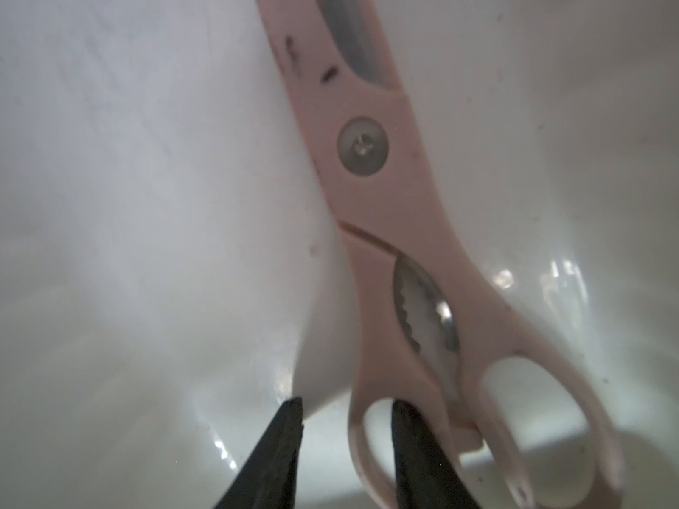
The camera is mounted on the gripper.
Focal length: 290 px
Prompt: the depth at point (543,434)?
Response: about 9.1 centimeters

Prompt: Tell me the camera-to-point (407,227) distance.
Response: about 7.2 centimeters

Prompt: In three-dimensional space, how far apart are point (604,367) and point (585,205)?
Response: about 4.7 centimeters

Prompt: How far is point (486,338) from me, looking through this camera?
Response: about 7.4 centimeters

